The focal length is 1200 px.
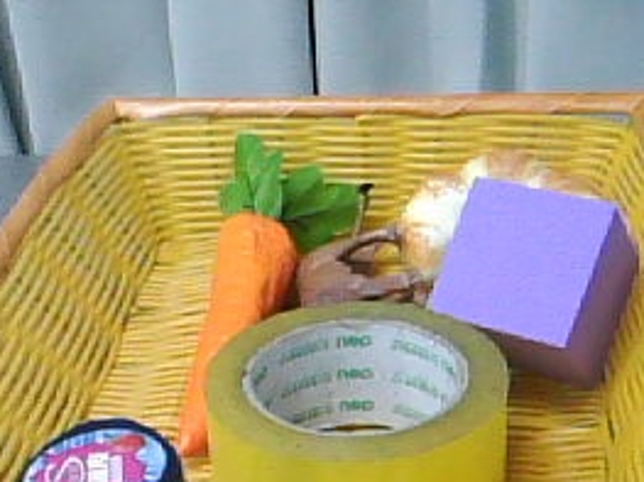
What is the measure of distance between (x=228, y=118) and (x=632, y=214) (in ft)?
0.668

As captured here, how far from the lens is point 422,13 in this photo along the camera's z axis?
0.732 metres

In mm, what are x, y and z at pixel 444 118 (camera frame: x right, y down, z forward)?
(61, -60, 606)

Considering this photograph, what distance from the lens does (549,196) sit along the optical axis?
1.545 feet

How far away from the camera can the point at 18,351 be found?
49.4 centimetres

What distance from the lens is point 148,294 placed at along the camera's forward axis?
587 millimetres

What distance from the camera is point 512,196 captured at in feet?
1.568

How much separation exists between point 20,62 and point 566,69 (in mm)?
333

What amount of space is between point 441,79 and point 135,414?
1.088 ft

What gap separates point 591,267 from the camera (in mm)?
454

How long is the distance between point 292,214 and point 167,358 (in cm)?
10.1

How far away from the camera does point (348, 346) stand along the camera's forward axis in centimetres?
47.1

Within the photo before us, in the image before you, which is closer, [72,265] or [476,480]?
[476,480]

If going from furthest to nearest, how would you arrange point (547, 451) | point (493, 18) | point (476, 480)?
point (493, 18)
point (547, 451)
point (476, 480)

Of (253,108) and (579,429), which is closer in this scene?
(579,429)

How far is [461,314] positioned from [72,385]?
0.170m

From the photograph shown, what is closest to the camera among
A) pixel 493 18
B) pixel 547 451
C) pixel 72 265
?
pixel 547 451

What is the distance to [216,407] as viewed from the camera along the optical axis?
1.371ft

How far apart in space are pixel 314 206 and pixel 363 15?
0.559 feet

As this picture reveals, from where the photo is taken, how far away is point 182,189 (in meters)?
0.617

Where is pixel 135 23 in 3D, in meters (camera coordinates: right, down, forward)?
(-0.114, -0.133, 0.755)

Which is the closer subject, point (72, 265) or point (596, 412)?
point (596, 412)

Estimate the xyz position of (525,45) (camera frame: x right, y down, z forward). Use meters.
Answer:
(0.121, -0.116, 0.730)
